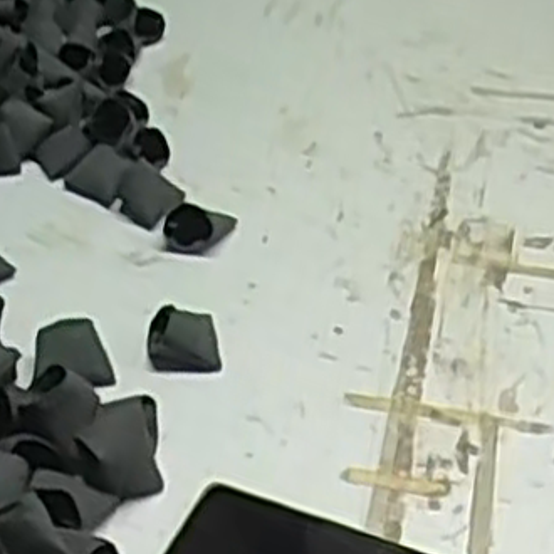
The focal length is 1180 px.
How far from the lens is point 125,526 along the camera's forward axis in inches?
21.61

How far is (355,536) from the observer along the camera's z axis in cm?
54.4

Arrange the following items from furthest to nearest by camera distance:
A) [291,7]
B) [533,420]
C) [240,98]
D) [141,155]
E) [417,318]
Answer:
[291,7] > [240,98] > [141,155] > [417,318] > [533,420]

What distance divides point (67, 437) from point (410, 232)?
28.9cm

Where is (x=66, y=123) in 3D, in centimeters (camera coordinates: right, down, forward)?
(-14.7, -10.7, 81.2)

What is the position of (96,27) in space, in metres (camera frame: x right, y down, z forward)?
(-0.144, -0.199, 0.932)

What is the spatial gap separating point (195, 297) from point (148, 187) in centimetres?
12.0

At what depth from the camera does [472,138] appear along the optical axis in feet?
2.793

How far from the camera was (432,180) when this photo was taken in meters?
0.807

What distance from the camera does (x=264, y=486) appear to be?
0.566 meters

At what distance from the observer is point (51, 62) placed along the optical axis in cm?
89.6

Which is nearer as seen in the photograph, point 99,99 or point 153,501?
point 153,501

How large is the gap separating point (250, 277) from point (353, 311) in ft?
0.214

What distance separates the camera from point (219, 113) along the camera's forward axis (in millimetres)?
858

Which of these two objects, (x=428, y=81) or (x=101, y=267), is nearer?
(x=101, y=267)

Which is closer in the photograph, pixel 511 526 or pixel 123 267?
pixel 511 526

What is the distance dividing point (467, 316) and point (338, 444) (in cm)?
13.4

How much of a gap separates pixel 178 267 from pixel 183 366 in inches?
3.56

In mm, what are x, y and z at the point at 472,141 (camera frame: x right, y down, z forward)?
(137, -95, 848)

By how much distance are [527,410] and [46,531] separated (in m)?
0.265

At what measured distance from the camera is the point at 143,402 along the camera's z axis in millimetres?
590

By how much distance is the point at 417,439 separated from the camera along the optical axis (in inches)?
24.00

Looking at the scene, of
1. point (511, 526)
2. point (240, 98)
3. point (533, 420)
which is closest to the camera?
point (511, 526)
